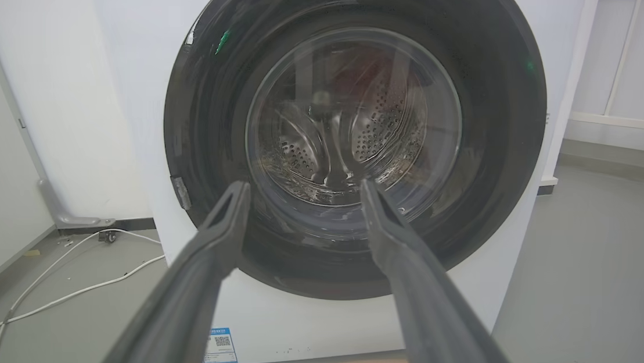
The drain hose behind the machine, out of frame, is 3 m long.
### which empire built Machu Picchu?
the Inca Empire

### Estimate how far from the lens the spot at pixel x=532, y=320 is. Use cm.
69.8 cm

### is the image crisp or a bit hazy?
a bit soft and hazy

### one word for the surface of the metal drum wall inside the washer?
perforated

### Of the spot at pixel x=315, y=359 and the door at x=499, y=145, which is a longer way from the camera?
The spot at pixel x=315, y=359

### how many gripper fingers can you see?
There are two gripper fingers in view.

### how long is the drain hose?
3 m

